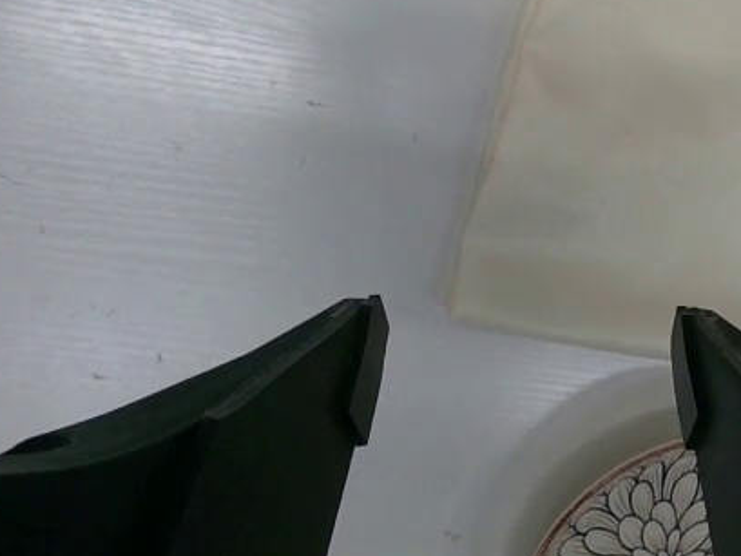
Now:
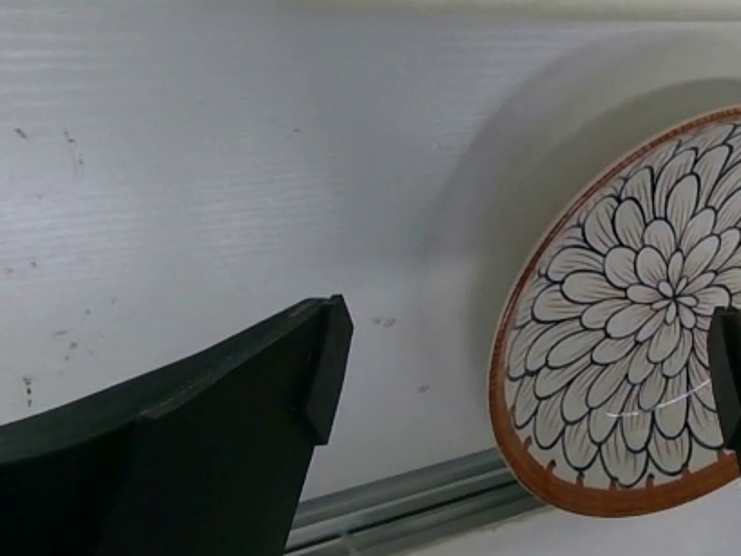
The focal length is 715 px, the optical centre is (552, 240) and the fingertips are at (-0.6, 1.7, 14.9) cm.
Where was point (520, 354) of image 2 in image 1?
out of view
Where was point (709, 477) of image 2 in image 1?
out of view
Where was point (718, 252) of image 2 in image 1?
[708, 536]
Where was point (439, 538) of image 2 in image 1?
out of view
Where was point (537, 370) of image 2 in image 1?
out of view
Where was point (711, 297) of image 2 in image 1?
out of view
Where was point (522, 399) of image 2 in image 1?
out of view
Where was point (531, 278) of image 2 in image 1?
[564, 526]
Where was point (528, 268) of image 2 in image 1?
[562, 519]
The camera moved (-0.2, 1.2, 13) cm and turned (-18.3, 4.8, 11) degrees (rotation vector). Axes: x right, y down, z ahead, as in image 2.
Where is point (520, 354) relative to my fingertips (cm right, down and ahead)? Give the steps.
In image 1: out of view, so can't triangulate
Depth by eye ~ 28.8 cm
Right of the camera = (x - centre x) * depth / focal length = (520 - 552) * 28.8 / 715 = -1.3 cm
Down from the camera = (y - centre y) * depth / focal length = (354 - 240) * 28.8 / 715 = 4.6 cm
Offset = (right, down, depth) - fingertips = (-1.3, 4.6, 28.8) - (-0.6, 1.7, 14.9) = (-0.7, 2.9, 13.9) cm
Would the fingertips close on that exact spot? no
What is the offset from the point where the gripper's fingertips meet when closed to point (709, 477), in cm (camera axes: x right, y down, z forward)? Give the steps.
In image 1: out of view, so can't triangulate
Depth by eye ~ 36.1 cm
Right of the camera ~ 8.0 cm
Down from the camera ~ 12.1 cm
Offset = (right, down, depth) - fingertips = (8.0, 12.1, 36.1) - (-0.6, 1.7, 14.9) = (8.6, 10.4, 21.2) cm
Would the fingertips close on that exact spot? no
